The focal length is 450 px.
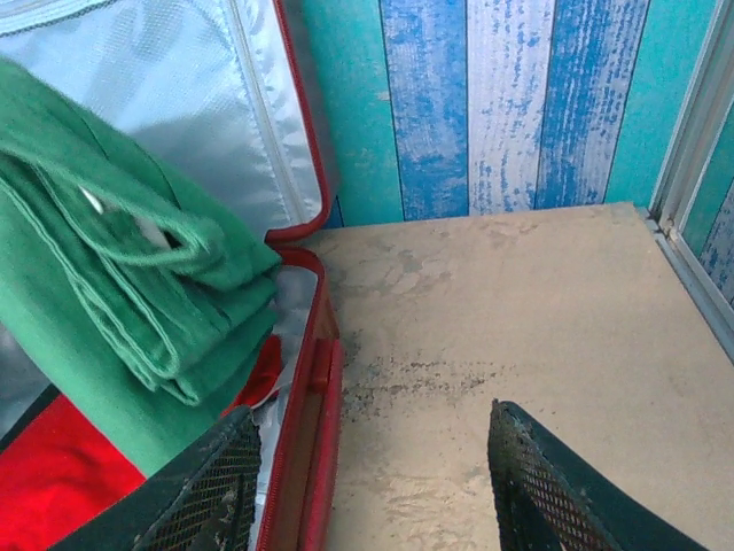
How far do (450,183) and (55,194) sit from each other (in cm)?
51.4

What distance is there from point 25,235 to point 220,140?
0.282 metres

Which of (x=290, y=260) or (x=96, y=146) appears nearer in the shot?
(x=96, y=146)

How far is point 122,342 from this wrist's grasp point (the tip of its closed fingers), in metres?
0.164

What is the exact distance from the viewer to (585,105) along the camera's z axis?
54.9 cm

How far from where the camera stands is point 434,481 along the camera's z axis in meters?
0.391

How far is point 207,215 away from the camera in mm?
283

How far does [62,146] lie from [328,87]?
1.331 ft

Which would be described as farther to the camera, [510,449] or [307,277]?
[307,277]

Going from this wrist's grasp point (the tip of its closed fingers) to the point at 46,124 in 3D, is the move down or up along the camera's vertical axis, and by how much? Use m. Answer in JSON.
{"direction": "up", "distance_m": 0.102}

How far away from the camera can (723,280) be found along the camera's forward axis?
21.11 inches

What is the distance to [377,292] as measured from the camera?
0.568 metres

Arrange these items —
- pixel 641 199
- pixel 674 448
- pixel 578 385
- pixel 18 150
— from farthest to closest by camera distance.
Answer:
pixel 641 199 > pixel 578 385 > pixel 674 448 > pixel 18 150

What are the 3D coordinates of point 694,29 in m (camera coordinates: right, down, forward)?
(0.358, -0.266, 0.486)

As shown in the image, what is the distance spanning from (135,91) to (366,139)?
0.914 ft

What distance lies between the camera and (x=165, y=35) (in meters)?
0.414

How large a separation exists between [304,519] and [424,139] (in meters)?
0.467

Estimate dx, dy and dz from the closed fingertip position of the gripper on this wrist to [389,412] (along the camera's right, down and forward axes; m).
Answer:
(0.021, 0.106, 0.350)

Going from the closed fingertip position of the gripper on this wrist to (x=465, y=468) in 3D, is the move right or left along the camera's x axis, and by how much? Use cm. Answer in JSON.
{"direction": "right", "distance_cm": 8.5}

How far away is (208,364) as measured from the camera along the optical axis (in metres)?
0.248

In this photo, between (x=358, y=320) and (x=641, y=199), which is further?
(x=641, y=199)

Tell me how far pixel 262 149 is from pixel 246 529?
41.2 cm

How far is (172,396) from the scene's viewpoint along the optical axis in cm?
23.2

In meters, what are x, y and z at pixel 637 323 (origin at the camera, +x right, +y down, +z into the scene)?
(0.288, 0.053, 0.476)

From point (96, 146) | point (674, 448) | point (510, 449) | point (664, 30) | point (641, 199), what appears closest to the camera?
point (510, 449)

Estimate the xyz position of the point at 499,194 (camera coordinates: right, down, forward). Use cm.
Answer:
(18.9, -11.2, 64.1)

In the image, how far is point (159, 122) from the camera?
0.454m
